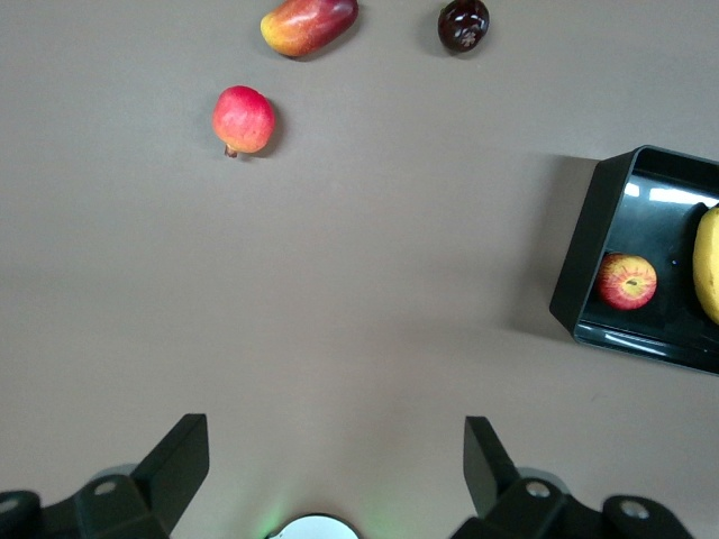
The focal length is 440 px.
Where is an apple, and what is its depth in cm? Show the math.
Location: (625, 281)
Opposite edges: (626, 254), (626, 309)
Apparent size = 309 − 254 = 55 px
Real size ≈ 7.1 cm
Depth = focal length × real size ÷ apparent size = 440 × 7.1 ÷ 55 = 56.8 cm
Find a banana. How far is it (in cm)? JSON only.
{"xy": [702, 264], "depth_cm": 57.9}
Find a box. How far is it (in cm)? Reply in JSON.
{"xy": [649, 193], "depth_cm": 59.6}
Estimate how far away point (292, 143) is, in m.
0.59
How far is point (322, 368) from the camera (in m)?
0.66
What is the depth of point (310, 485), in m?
0.69
